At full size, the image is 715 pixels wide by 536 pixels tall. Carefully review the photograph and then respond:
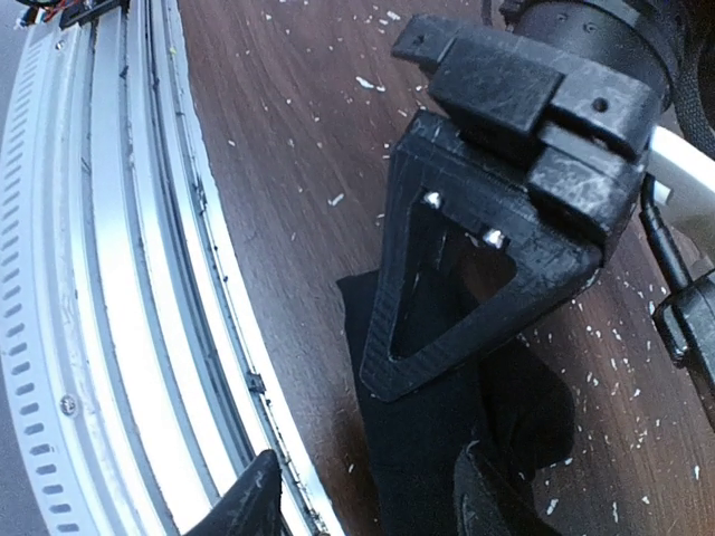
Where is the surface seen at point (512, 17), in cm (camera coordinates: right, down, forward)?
(5.1, -8.4, 10.3)

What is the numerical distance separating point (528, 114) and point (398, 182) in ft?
0.167

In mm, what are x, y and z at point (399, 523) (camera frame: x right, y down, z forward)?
(13, 93, 115)

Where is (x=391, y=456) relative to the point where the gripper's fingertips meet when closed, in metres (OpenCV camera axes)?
(0.008, 0.011, 0.027)

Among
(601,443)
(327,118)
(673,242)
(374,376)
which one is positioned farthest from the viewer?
(327,118)

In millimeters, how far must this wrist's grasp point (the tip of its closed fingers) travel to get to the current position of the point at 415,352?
43

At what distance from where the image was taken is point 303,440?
0.472ft

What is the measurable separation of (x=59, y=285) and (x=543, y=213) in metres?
0.217

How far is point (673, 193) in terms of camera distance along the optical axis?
0.250 feet

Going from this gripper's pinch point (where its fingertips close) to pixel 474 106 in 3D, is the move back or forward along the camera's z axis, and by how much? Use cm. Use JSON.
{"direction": "back", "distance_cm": 2.1}

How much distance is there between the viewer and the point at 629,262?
0.167 m

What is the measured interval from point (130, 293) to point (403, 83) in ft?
0.591

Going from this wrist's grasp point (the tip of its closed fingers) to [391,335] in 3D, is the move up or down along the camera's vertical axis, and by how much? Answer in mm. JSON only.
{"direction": "up", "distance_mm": 33}

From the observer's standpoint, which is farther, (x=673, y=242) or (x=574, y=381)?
(x=574, y=381)

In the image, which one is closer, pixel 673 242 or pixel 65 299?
pixel 673 242

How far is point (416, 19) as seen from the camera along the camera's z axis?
79 millimetres

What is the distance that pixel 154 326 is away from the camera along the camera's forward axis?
15.6 cm

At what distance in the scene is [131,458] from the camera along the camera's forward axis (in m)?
0.137

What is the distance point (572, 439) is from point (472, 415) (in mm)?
73

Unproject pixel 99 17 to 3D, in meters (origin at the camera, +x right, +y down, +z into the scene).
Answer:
(-0.221, -0.209, 0.219)

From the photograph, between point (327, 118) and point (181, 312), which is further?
point (327, 118)

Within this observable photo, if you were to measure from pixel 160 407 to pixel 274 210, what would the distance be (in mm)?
105

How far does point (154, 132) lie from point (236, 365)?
0.456 ft

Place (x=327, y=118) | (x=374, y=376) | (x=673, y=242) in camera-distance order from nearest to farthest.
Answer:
(x=673, y=242)
(x=374, y=376)
(x=327, y=118)

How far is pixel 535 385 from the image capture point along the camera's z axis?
14.3 cm

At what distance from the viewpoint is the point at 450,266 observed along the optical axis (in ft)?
0.454

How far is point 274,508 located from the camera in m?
0.081
